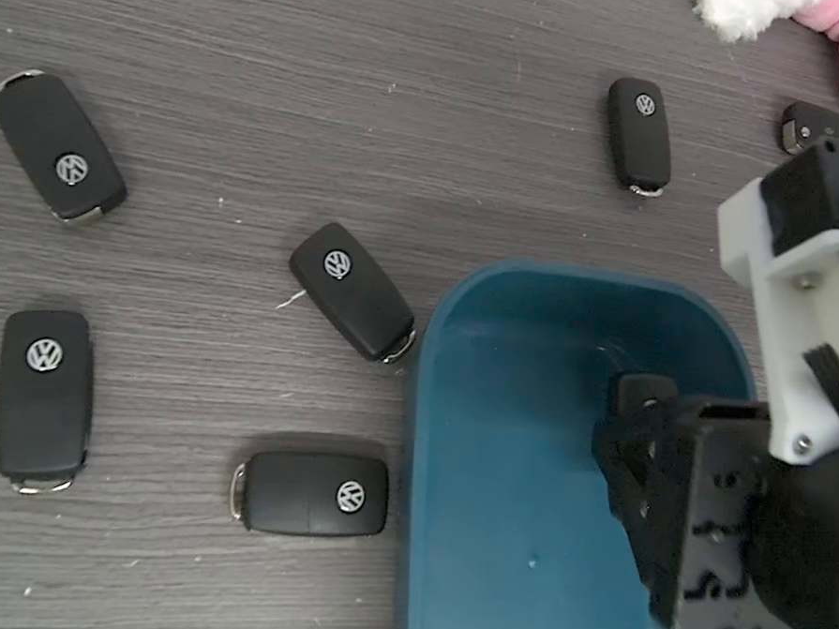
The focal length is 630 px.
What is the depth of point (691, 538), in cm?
18.8
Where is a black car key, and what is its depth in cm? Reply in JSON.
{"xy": [50, 134], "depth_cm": 28.1}
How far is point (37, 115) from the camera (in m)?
0.281
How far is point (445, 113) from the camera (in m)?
0.362
